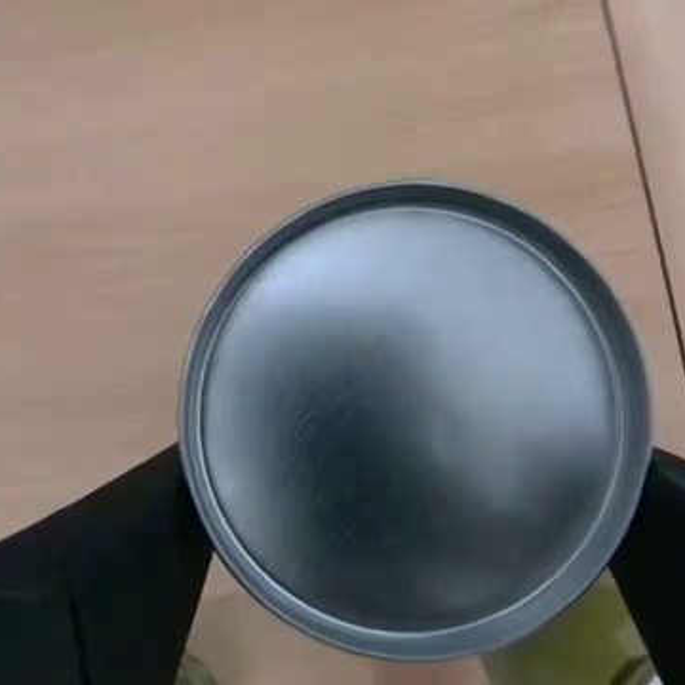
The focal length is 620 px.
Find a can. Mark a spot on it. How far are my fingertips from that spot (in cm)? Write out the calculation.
Where the fingertips would meet: at (413, 450), depth ≈ 10.9 cm
Can: at (411, 419), depth ≈ 9.3 cm
Ahead = object depth − fingertip depth = 9.3 − 10.9 = -1.6 cm
Right of the fingertips ≈ -0.2 cm
Down from the fingertips ≈ -0.7 cm
Total distance = √(ahead² + right² + down²) = √((-1.6)² + (-0.2)² + (-0.7)²) = 1.8 cm
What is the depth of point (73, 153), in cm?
19.8
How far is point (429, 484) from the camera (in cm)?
9.2
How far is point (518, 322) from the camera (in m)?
0.096
